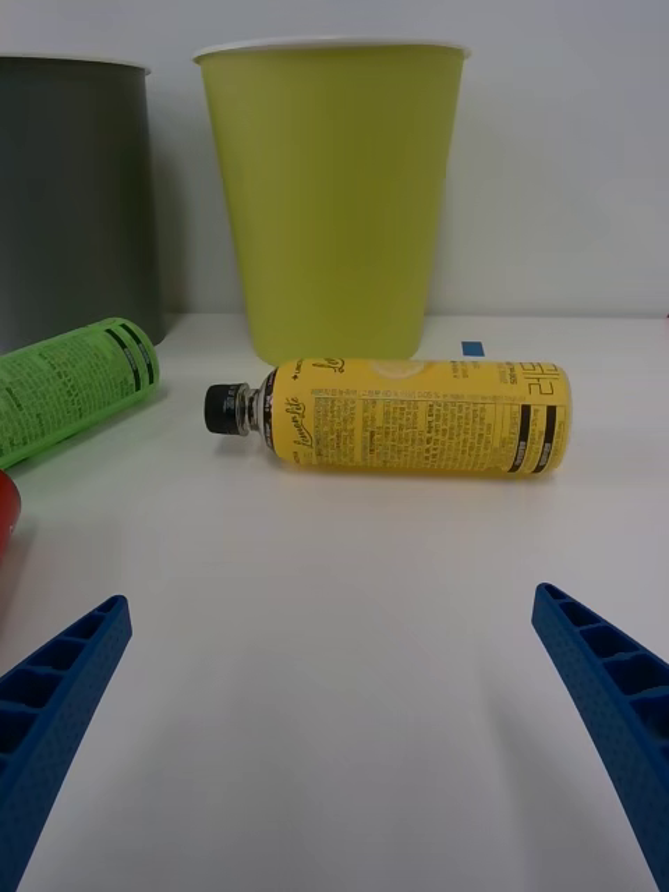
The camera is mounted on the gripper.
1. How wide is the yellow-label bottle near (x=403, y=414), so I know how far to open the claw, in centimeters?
6.9
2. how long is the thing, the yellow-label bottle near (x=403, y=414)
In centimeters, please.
20.5
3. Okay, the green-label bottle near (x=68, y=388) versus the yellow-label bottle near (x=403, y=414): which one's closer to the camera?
yellow-label bottle
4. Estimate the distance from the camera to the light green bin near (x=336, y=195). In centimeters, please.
38.2
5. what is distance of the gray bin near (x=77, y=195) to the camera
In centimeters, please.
42.2
